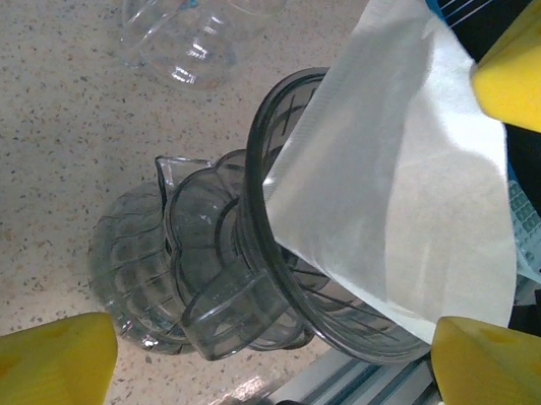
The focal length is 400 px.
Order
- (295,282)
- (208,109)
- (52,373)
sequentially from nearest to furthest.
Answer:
1. (52,373)
2. (295,282)
3. (208,109)

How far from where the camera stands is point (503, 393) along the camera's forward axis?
67 millimetres

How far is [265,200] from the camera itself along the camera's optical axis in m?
0.121

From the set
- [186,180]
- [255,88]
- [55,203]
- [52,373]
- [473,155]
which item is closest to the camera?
[52,373]

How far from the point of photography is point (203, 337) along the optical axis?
11.3 cm

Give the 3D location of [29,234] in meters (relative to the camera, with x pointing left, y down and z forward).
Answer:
(0.139, 0.019, 0.226)

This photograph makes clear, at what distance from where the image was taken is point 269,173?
4.79 inches

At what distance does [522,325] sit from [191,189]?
374 millimetres

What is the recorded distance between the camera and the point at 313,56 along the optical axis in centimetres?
42.5

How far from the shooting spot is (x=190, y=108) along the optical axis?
0.314m

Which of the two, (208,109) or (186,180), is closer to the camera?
(186,180)

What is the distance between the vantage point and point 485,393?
0.073m

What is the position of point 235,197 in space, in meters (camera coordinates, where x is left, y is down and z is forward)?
(0.017, -0.003, 0.192)

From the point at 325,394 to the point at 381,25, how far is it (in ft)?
0.922

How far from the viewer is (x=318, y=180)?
0.123 metres

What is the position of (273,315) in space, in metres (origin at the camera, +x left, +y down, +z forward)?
(-0.001, 0.033, 0.117)

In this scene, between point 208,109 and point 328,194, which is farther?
point 208,109

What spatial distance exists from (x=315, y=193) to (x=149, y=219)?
0.363 feet

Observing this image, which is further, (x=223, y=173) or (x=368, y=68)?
(x=223, y=173)

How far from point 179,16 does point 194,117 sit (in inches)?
3.17

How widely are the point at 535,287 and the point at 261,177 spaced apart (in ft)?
1.811

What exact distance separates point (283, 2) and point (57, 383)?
0.423 m

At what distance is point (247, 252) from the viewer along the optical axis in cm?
11.8
